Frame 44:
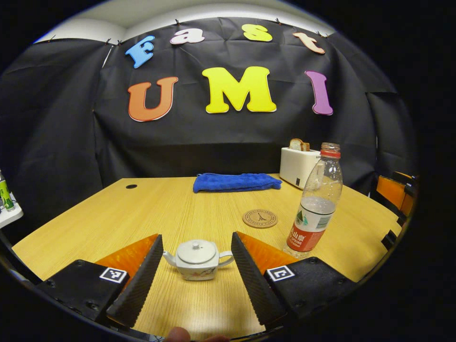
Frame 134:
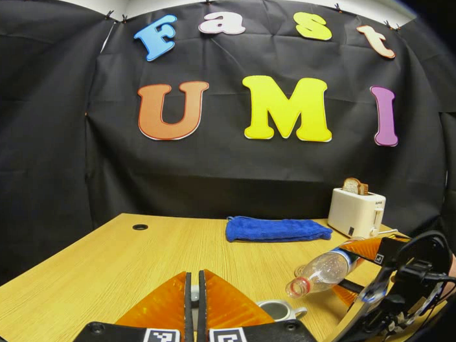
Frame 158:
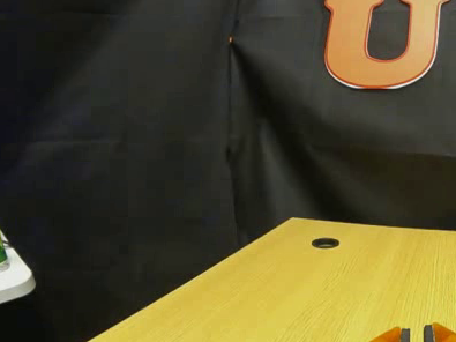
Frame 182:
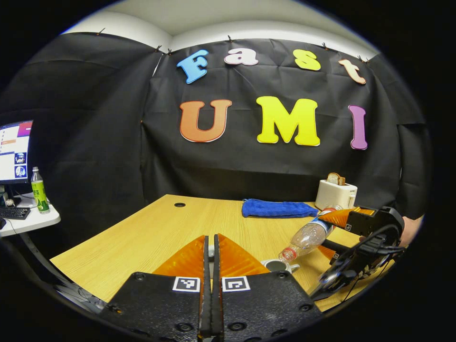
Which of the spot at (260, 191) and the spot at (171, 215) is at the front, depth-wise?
Closer: the spot at (171, 215)
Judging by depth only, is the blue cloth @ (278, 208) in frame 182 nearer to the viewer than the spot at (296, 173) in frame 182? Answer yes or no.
Yes.
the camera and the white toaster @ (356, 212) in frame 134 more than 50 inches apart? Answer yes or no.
No.
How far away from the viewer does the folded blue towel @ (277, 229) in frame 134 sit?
Depth: 23.0 inches.
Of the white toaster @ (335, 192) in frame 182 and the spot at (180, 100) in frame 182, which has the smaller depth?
The white toaster @ (335, 192) in frame 182, it seems.
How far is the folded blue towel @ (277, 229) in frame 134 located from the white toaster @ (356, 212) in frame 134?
I get 10.2 inches.
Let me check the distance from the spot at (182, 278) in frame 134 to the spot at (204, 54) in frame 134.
Close to 37.4 inches.
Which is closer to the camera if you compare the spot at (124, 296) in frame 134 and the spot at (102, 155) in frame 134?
The spot at (124, 296) in frame 134 sits closer.
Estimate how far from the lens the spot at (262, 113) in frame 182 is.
Somewhere near 28.5 inches.
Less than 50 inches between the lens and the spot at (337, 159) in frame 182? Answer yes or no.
Yes.
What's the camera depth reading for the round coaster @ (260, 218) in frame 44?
Somewhere near 13.9 inches.
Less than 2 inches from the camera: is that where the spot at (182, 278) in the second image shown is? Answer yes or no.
No.
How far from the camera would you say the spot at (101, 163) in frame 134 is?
I'd estimate 30.4 inches.
